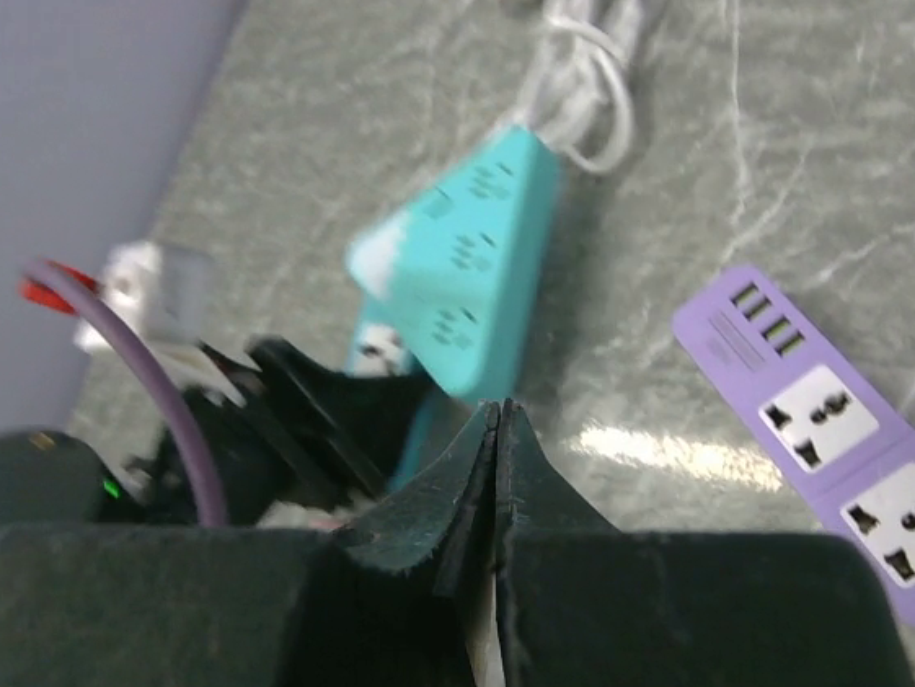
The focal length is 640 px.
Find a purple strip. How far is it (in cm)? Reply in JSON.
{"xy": [845, 444], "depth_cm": 24.9}
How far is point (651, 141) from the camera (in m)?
0.380
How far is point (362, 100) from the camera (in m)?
0.541
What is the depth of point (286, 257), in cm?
52.2
